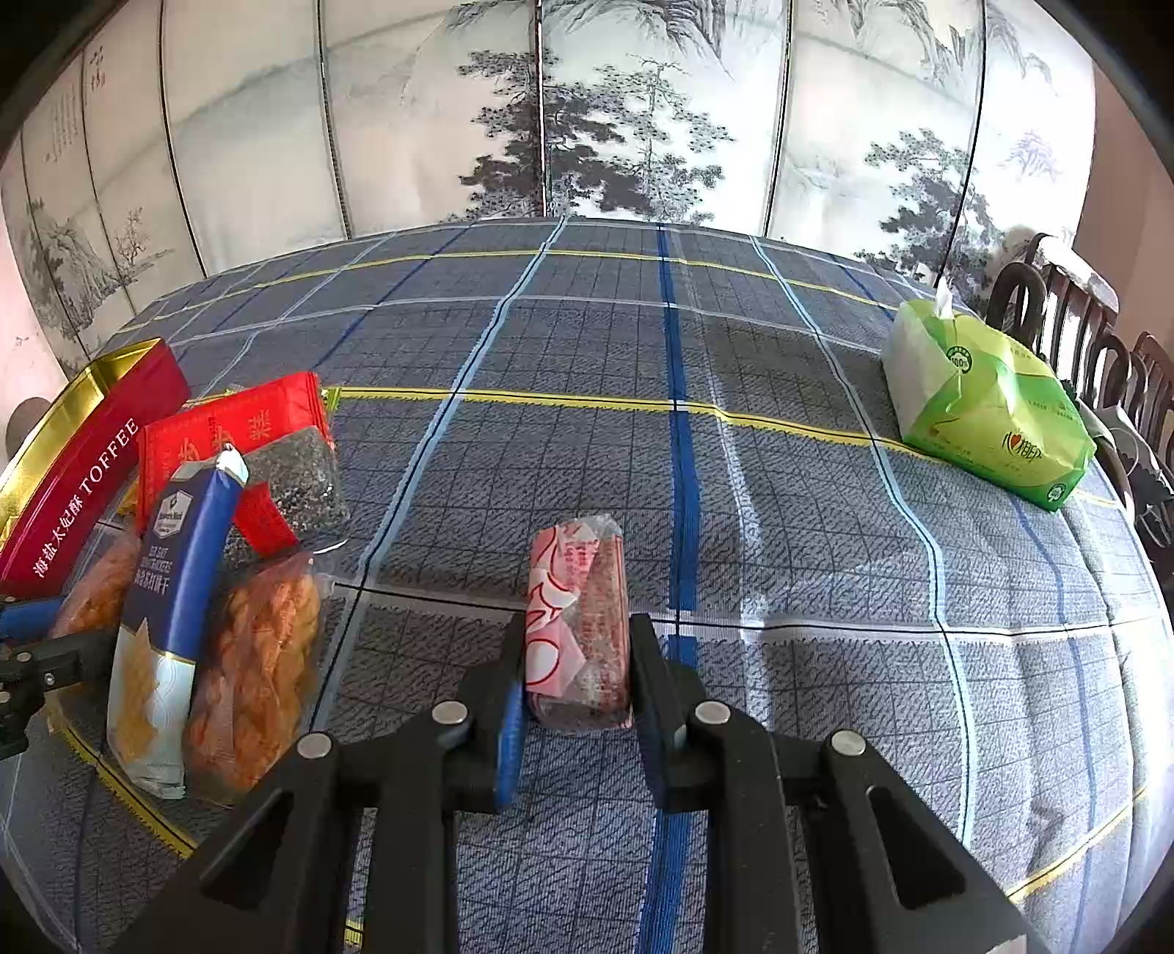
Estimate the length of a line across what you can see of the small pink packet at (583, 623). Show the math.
Real size ~ 2.3 cm
Endpoints: (526, 625), (627, 622)
Size in pixels = sqrt((627 - 526)**2 + (625 - 622)**2) = 101 px
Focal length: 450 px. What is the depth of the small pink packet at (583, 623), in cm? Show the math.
Distance = focal length * real size / size in pixels = 450 * 2.3 / 101 = 10.2 cm
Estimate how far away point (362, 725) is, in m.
0.11
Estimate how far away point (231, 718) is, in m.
0.08
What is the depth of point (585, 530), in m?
0.11
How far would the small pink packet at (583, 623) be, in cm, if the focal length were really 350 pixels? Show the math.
Distance = focal length * real size / size in pixels = 350 * 2.3 / 101 = 8.0 cm
